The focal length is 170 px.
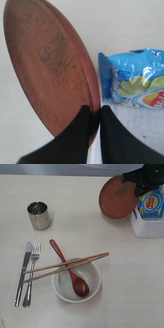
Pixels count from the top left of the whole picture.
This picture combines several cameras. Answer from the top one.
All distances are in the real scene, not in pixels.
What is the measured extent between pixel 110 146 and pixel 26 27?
0.113m

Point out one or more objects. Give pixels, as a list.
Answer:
- blue snack packet (149, 82)
- round brown plate (50, 65)

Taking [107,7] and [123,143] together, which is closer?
[123,143]

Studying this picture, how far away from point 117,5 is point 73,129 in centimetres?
21.5

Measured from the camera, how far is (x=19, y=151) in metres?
0.259

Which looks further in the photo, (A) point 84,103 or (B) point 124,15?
(B) point 124,15

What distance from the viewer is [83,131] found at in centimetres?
8.2

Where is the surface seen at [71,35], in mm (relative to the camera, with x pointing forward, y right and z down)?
(99, -6, -28)

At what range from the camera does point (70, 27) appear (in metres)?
0.101

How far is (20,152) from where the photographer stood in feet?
0.850

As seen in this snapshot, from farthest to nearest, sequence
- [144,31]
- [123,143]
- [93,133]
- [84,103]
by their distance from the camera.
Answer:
[144,31]
[84,103]
[93,133]
[123,143]

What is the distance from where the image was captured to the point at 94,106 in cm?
10.6

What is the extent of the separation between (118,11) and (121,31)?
2.9 centimetres

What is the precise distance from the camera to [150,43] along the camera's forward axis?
0.238 metres

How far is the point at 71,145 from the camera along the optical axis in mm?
69

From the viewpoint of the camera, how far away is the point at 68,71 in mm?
124

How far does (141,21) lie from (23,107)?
0.215 meters

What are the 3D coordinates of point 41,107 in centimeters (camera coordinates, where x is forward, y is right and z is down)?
(17.9, -4.2, 2.6)
